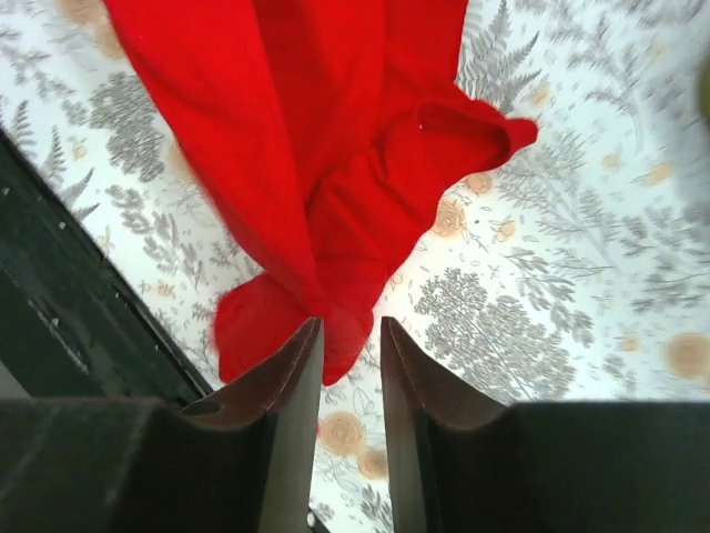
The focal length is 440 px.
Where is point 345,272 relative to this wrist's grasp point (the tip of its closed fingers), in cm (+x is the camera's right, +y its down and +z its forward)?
(-0.6, -1.8, 17.7)

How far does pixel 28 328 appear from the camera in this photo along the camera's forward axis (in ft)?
1.191

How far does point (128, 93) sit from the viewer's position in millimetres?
339

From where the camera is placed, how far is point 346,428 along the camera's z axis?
0.375 meters

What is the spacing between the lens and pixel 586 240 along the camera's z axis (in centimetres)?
35.4

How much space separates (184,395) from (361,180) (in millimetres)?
237

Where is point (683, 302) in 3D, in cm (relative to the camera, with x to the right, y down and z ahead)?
(27.5, 2.6, 36.0)

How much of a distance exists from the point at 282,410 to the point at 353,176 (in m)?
0.261

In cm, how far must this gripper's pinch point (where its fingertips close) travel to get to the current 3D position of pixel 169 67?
14.1

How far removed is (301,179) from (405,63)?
0.376 feet

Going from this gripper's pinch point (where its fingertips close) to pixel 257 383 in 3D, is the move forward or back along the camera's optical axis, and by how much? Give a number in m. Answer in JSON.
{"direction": "back", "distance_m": 0.060}

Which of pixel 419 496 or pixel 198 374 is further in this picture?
pixel 198 374

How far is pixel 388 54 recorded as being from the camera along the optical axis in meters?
0.316

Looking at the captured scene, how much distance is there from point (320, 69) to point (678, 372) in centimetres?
38.2

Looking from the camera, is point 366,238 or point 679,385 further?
point 679,385

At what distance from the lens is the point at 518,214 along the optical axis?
351 mm

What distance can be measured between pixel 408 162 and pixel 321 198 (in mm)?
69

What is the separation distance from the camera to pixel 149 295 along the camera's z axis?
14.13 inches

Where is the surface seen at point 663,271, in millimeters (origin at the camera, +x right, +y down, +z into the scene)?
(255, 0, 357)

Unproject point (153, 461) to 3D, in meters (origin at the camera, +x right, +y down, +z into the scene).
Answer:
(-0.016, 0.015, 0.035)

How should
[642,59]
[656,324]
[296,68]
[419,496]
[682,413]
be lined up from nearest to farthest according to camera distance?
[682,413]
[419,496]
[296,68]
[642,59]
[656,324]

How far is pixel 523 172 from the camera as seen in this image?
34.7cm

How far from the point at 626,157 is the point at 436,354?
0.723ft

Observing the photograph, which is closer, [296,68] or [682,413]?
[682,413]

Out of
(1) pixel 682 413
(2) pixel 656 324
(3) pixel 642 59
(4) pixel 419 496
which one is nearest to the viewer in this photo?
(1) pixel 682 413

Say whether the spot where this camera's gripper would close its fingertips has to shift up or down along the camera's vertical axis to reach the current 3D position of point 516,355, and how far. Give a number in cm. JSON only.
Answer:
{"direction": "down", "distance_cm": 5.2}

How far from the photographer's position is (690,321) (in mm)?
362
